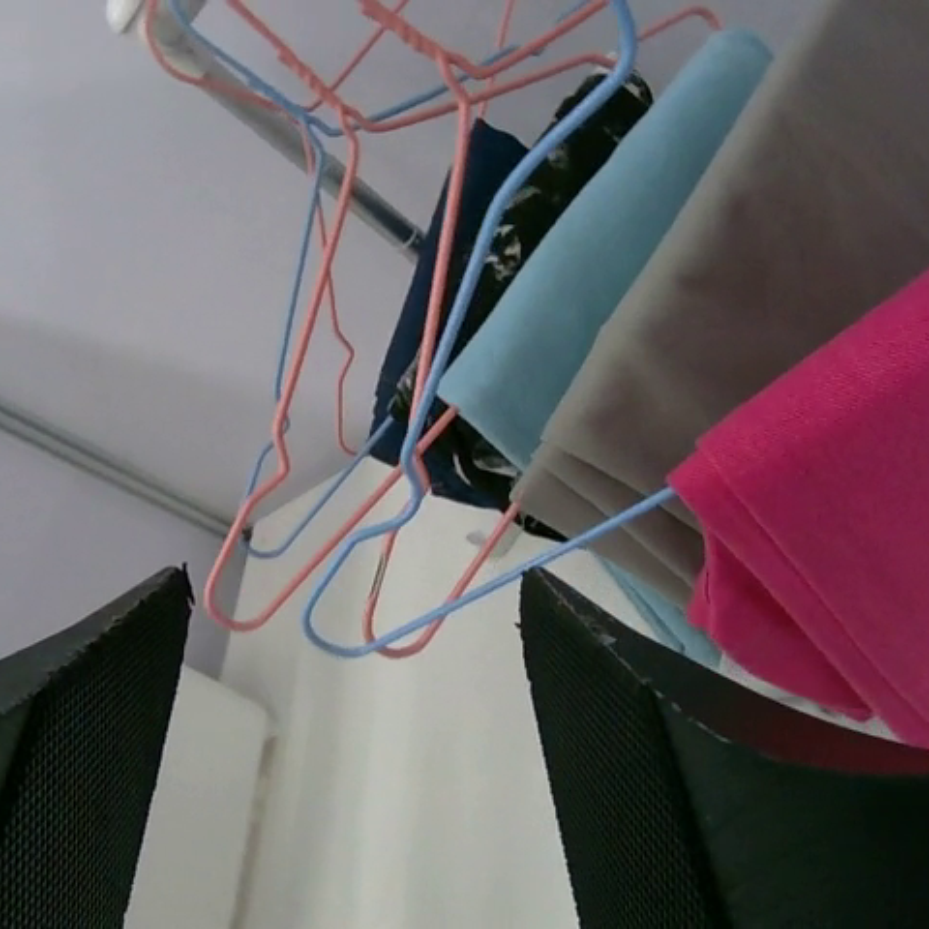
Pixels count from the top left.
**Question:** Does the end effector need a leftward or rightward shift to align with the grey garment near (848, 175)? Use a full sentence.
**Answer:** Compared with the jaws, the grey garment near (848, 175) is off to the right.

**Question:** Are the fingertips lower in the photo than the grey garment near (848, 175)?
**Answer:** Yes.

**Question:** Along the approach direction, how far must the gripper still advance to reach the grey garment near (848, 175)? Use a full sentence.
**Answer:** For the fingertips to be even with the grey garment near (848, 175), the arm must advance 9.0 in.

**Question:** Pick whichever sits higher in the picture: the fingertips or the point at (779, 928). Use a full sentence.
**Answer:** The fingertips are higher in the picture.

